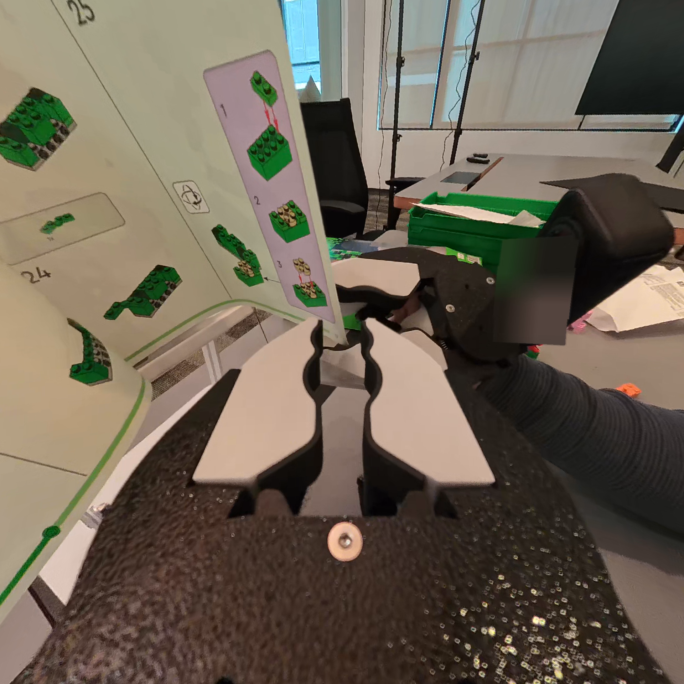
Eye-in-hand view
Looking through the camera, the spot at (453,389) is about 3 inches away.
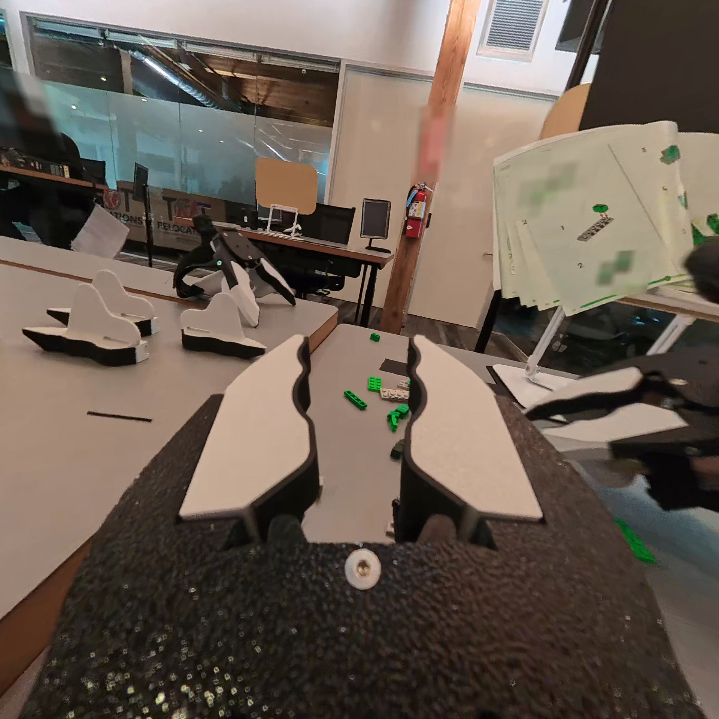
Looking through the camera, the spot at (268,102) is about 133 inches away.
